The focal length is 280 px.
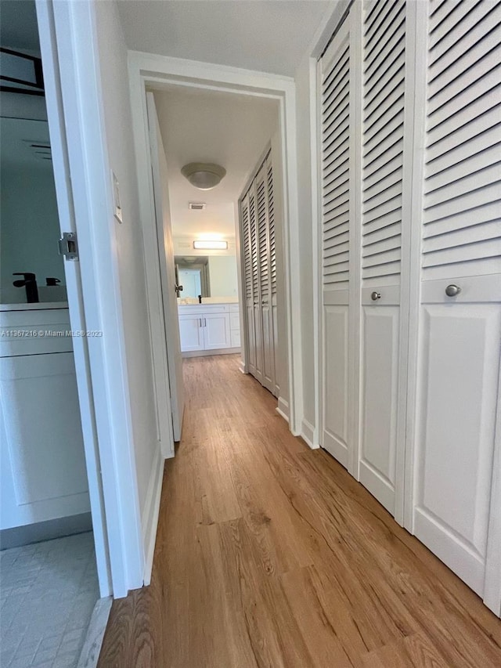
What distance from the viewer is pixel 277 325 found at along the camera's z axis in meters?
2.26

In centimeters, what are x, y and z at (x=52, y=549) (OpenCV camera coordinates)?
(-75, 81, 105)

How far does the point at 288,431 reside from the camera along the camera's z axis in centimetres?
192

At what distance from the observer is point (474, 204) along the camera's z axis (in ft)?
2.48

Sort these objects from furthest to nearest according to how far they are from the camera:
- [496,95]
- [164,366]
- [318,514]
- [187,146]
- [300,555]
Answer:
1. [187,146]
2. [164,366]
3. [318,514]
4. [300,555]
5. [496,95]

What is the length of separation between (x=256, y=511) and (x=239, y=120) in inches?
99.6

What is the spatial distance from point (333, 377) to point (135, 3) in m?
1.90

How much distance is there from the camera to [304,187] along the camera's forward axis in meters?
1.61

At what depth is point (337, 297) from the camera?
1.41 metres

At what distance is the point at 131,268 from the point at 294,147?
127cm

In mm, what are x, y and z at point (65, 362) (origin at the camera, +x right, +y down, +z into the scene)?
(-684, 104, 1030)

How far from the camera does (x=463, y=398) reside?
32.1 inches

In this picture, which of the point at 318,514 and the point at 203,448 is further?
the point at 203,448

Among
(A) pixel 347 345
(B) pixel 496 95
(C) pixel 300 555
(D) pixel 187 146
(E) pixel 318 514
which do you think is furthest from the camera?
(D) pixel 187 146

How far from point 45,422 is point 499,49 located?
1.73m

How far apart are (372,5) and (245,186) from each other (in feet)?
6.73

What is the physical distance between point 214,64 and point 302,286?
4.22 feet

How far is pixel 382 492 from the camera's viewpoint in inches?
46.0

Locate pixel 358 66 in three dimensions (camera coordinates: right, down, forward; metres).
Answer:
(0.44, -1.09, 1.13)

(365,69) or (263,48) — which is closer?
(365,69)

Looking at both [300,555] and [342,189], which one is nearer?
[300,555]

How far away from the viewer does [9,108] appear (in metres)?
1.26

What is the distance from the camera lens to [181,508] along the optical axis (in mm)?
1236
